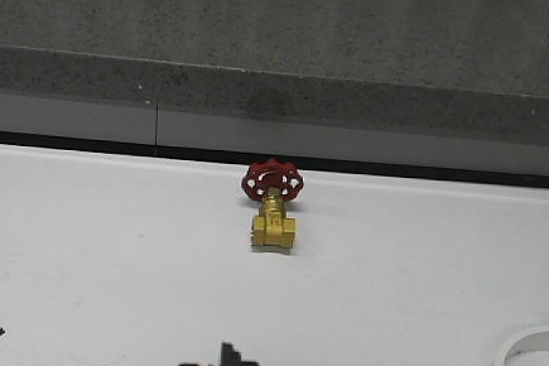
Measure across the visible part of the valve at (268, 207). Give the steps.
Actual size ≈ 7.3 cm
Edge pixels: (262, 245), (276, 160)
Size in pixels = sqrt((276 - 262)^2 + (245 - 160)^2) = 86 px
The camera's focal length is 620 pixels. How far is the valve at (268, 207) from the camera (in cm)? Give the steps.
Distance from the camera = focal length * actual size / size in pixels = 620 * 7.3 / 86 = 52.6 cm
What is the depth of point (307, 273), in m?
0.49
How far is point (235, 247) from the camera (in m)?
0.50
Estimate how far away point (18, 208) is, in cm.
51.8
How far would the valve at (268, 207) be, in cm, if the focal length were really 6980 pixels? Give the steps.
Distance from the camera = focal length * actual size / size in pixels = 6980 * 7.3 / 86 = 592.5 cm
